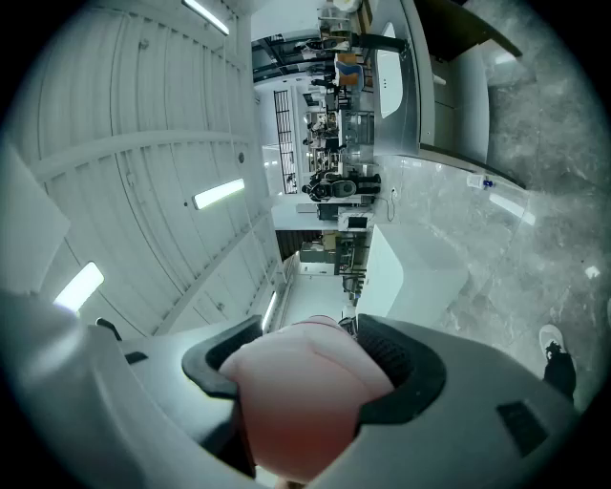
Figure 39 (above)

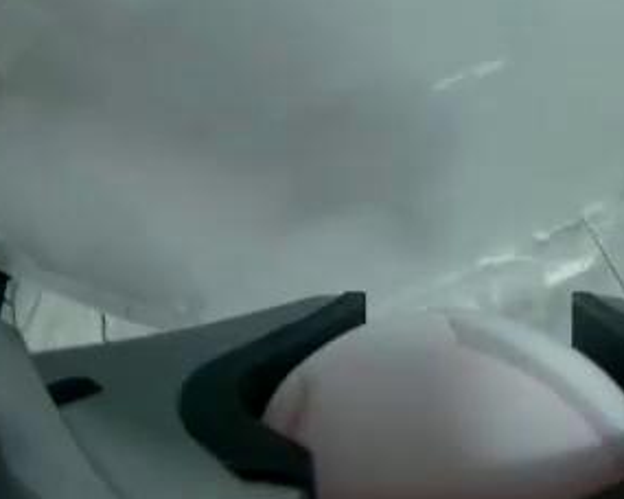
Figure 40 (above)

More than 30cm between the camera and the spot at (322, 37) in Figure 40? No
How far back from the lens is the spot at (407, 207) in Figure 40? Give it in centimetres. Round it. 30cm, roughly.
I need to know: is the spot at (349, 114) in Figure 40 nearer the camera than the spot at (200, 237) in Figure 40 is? Yes
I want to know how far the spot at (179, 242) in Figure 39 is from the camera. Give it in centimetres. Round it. Depth: 148cm.
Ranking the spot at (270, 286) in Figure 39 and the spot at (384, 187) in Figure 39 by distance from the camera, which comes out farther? The spot at (270, 286) in Figure 39, by depth.
